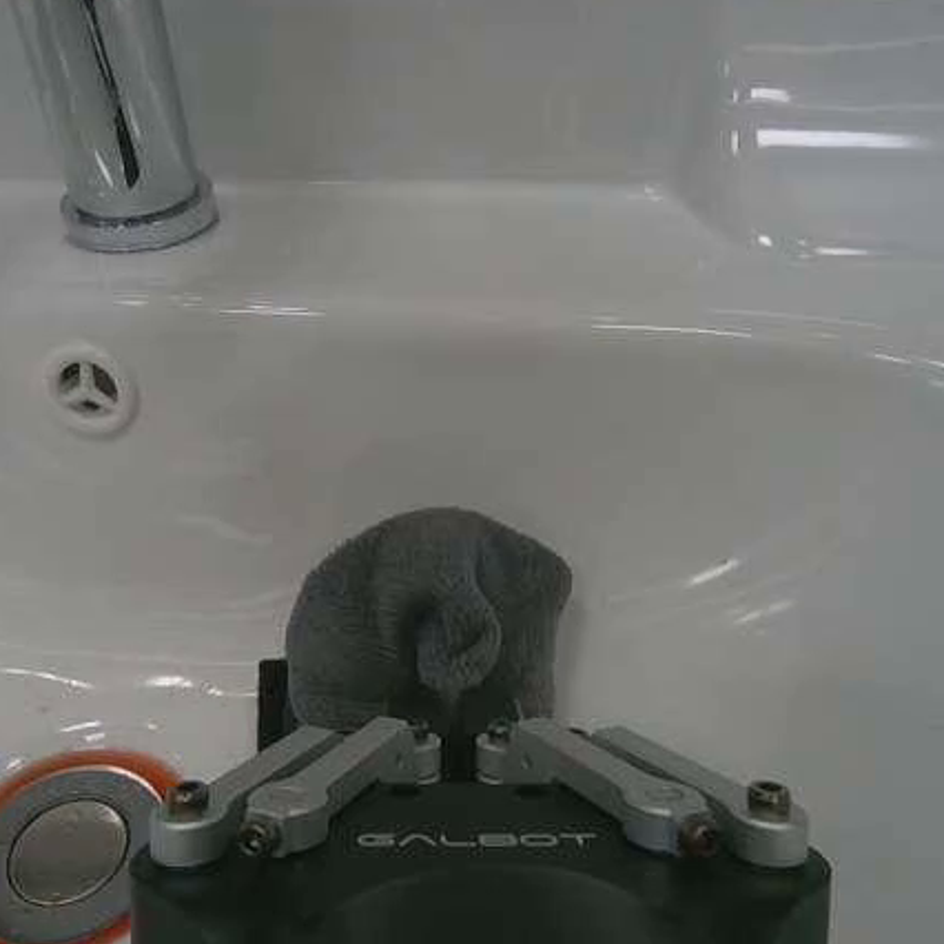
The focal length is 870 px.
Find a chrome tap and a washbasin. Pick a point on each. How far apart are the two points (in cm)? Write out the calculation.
Chrome tap: pixel (91, 25), depth ≈ 23.7 cm
Washbasin: pixel (809, 437), depth ≈ 23.2 cm
Difference across the image ≈ 22.7 cm
Depth difference = 23.7 − 23.2 = 0.5 cm
Distance = √(difference across the image² + depth difference²) = √(22.7² + 0.5²) = 22.7 cm
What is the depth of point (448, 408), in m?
0.249
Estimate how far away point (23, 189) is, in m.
0.317
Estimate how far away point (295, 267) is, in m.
0.265
